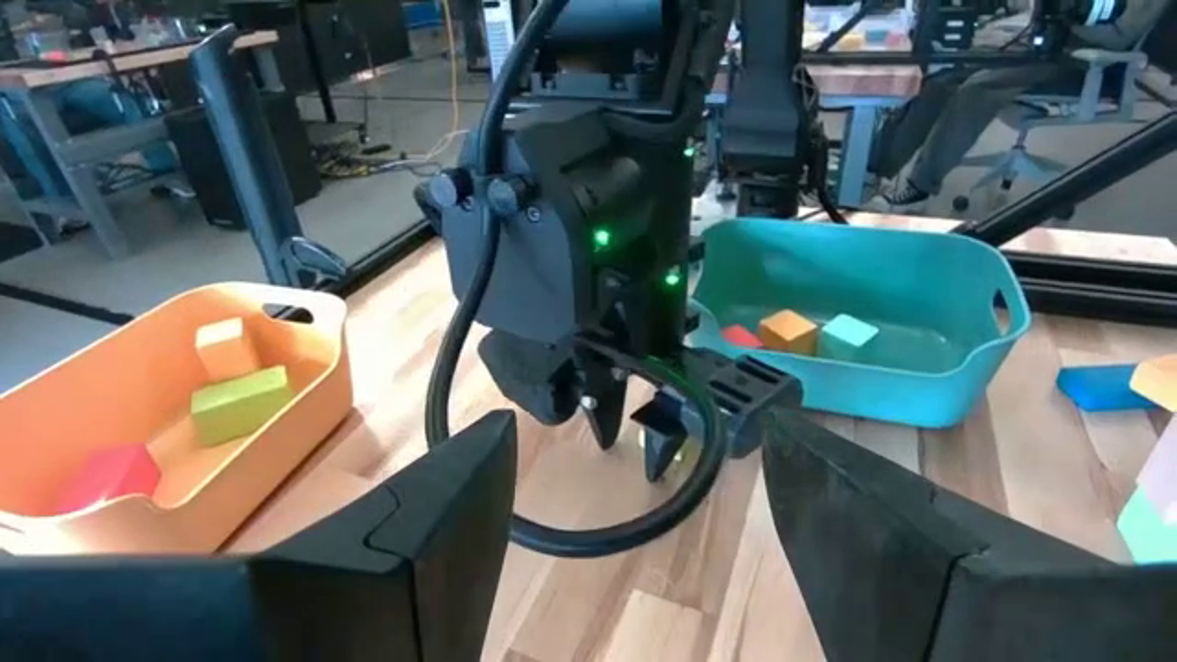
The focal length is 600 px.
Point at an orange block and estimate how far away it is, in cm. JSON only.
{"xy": [786, 331], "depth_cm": 42.8}
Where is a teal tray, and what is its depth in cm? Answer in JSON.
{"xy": [922, 284], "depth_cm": 44.8}
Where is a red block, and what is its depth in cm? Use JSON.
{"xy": [120, 471], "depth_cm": 34.6}
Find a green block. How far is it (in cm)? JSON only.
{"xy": [239, 403], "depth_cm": 39.9}
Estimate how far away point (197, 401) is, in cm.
39.8
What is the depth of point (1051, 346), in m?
0.443
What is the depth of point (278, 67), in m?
3.382
